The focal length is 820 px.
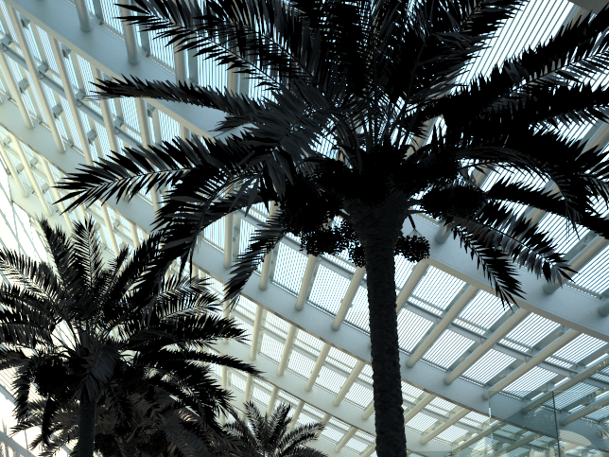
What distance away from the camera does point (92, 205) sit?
76.5 ft

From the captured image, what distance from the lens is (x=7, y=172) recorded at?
2642 centimetres

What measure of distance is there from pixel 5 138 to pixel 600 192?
19.6 metres

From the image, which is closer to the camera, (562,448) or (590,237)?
(562,448)

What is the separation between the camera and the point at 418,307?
16.2 metres

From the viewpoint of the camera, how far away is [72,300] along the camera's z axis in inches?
467

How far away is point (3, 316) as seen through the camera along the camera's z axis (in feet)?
39.7

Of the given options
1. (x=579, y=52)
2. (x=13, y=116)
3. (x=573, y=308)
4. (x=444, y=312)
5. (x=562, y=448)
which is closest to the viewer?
(x=562, y=448)

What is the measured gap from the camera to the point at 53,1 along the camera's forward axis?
14394mm

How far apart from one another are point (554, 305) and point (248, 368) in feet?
16.3

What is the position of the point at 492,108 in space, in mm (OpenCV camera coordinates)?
(1489, -933, 6744)

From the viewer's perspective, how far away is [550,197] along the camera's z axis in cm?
722

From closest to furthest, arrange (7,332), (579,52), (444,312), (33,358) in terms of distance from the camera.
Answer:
1. (579,52)
2. (33,358)
3. (7,332)
4. (444,312)

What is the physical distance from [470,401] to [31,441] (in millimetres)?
9910

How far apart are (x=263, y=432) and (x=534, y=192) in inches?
726

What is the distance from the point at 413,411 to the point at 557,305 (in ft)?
30.3

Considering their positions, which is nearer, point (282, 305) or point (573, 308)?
point (573, 308)

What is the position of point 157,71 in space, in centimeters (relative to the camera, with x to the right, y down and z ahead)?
(-238, -250, 1406)

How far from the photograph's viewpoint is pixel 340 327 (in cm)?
1894

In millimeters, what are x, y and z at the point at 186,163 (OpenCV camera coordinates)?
(-1004, -540, 7251)

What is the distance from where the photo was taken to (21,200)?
26024 millimetres

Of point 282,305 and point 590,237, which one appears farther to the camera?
point 282,305

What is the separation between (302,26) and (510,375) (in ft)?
40.0
